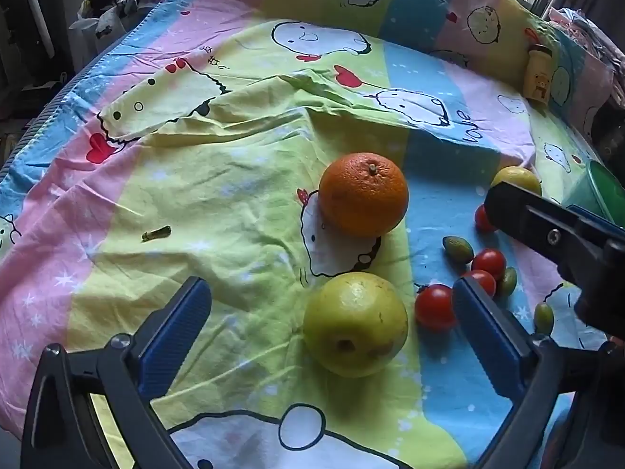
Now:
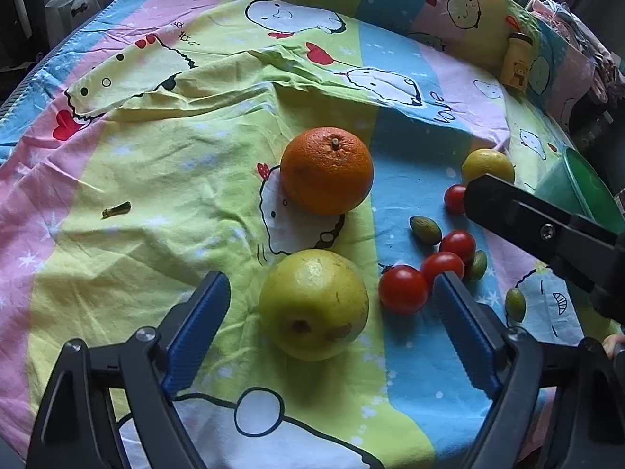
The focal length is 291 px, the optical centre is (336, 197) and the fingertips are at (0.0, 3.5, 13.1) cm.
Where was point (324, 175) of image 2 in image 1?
[363, 200]
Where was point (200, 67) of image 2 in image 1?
[232, 92]
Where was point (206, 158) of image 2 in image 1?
[246, 184]
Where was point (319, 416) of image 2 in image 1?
[358, 430]
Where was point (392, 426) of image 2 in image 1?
[427, 437]
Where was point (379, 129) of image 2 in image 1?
[411, 151]
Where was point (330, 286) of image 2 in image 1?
[373, 307]
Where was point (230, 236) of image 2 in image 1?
[275, 261]
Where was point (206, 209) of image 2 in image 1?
[249, 234]
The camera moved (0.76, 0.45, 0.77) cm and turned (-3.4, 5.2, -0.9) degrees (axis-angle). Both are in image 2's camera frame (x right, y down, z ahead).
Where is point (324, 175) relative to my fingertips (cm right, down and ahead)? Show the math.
In image 1: (363, 200)
Lens distortion: small
With the camera's turn undone = (363, 200) rotated by (3.4, -5.2, 0.9) degrees = (337, 183)
Disparity in x = 337 - 324 = 13 px
Pixels from centre = 337 - 336 = 1 px
Depth = (focal length * move right - pixels from centre * move ahead) / disparity = (291 * 0.76 - 1 * 0.77) / 13 = (221.16 - 0.77) / 13 = 220.39 / 13 = 17.0 cm
Right of the camera = (x - centre x) * depth / focal length = (324 - 336) * 17.0 / 291 = -0.7 cm
Down from the camera = (y - centre y) * depth / focal length = (175 - 197) * 17.0 / 291 = -1.3 cm
From the fingertips = (right, down, depth) - fingertips = (-0.7, -1.3, 17.0) - (0.0, 3.5, 13.1) = (-0.7, -4.8, 3.9) cm
Between the fingers? no
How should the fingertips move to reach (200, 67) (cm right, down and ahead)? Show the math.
In image 1: (232, 92)
Lens distortion: too large to triangulate
Depth by eye ≈ 23.5 cm
Right of the camera ≈ -12.9 cm
Down from the camera ≈ -12.3 cm
From the fingertips = (right, down, depth) - fingertips = (-12.9, -12.3, 23.5) - (0.0, 3.5, 13.1) = (-12.9, -15.8, 10.4) cm
Between the fingers? no
